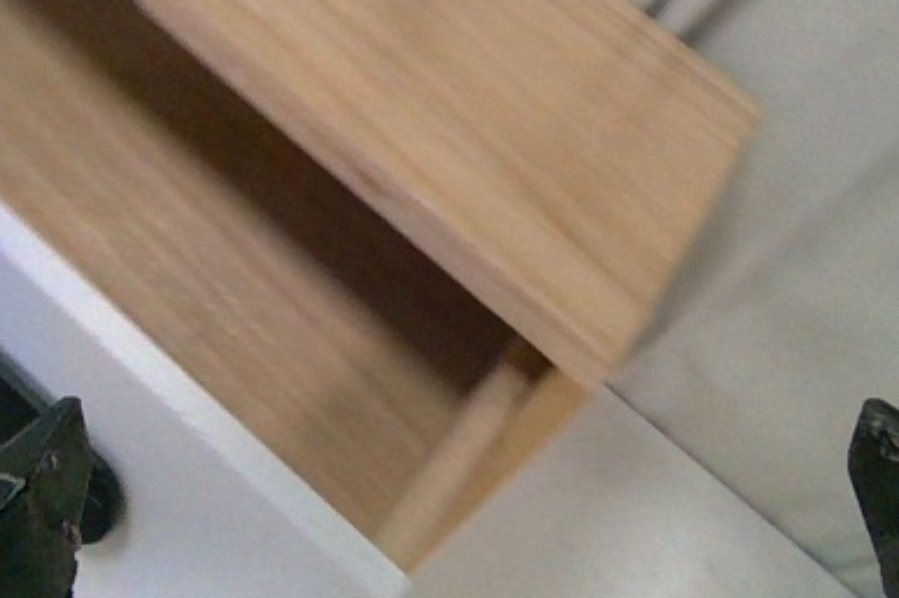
Along the approach direction, how far must the gripper still advance to reach the drawer at (292, 292)?
Answer:
7.6 inches.
Quick one: lateral offset from the jaws to the drawer at (292, 292)?
Answer:
1.5 inches to the left.
